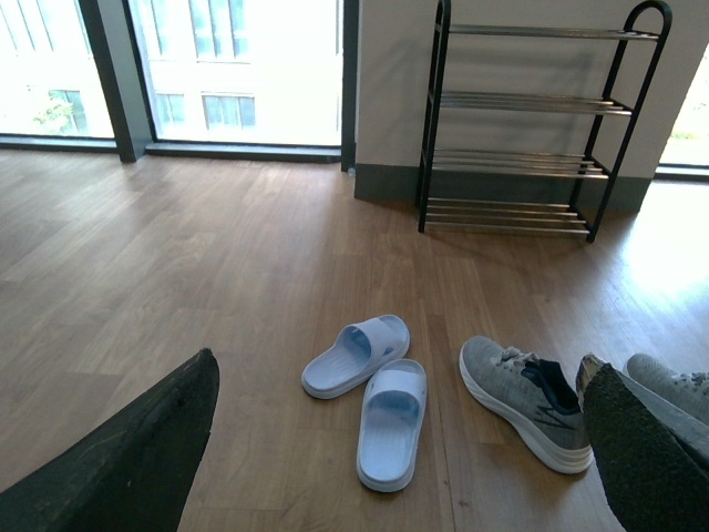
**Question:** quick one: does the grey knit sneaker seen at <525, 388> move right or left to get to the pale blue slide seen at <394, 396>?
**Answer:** left

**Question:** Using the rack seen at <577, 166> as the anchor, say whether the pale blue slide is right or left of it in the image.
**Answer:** left

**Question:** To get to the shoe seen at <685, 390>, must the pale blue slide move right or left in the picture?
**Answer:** right

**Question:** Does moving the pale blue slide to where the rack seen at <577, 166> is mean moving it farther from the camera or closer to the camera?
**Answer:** farther

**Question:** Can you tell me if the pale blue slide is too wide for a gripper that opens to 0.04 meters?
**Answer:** yes

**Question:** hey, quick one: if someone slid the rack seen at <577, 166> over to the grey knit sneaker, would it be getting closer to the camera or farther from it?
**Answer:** closer

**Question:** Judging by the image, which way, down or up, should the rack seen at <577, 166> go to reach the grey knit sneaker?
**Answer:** down

